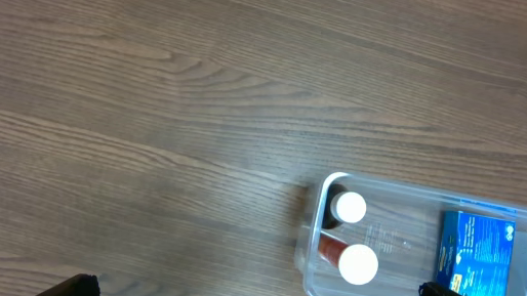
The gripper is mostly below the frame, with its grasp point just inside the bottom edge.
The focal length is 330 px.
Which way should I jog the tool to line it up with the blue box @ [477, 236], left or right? Right!
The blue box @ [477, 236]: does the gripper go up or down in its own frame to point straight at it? Go down.
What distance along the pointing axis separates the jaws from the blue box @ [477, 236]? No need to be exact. Roughly 11 in ahead of the tips.
